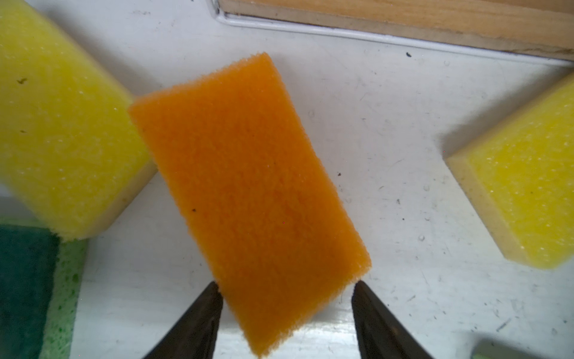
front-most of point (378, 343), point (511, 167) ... point (378, 343)
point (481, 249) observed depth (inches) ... 4.9
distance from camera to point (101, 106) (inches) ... 4.0
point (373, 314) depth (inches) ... 2.9
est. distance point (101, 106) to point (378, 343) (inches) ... 6.2
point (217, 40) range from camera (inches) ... 5.2
